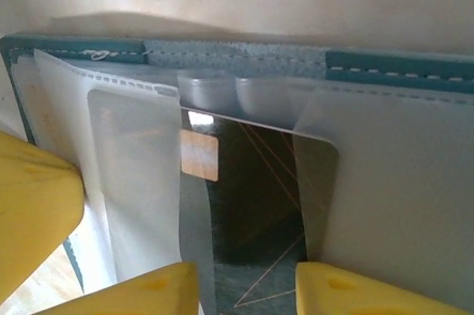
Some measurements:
Does the direction the gripper faces take it within 1 cm of the dark-edged card? Write 1 for yes and 0 for no.
0
